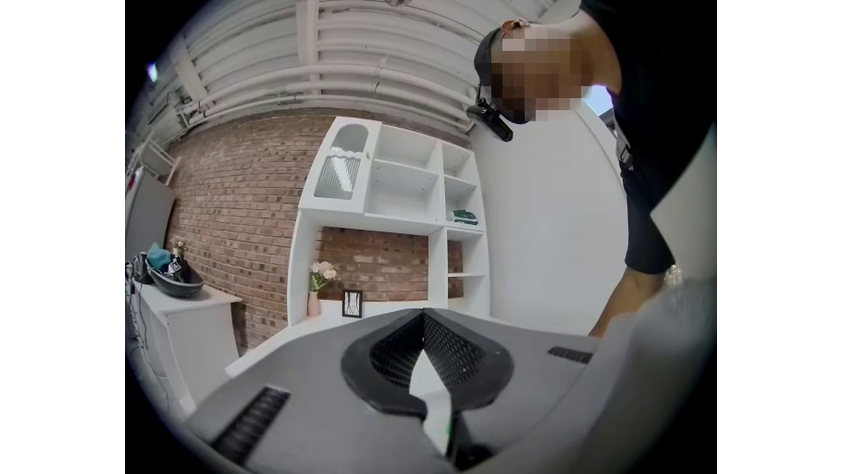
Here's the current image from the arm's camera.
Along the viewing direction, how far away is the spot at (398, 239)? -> 95.0 cm
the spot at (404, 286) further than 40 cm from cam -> yep
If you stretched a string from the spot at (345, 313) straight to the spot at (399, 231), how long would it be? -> 57.0 cm
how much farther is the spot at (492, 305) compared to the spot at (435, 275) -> 27.4 cm
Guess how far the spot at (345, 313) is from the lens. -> 64.8 cm
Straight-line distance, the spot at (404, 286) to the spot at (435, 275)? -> 24.7 cm
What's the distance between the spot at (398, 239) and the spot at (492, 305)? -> 96.8 cm
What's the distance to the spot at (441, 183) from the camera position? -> 80.1 cm
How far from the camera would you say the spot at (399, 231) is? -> 87.1 cm
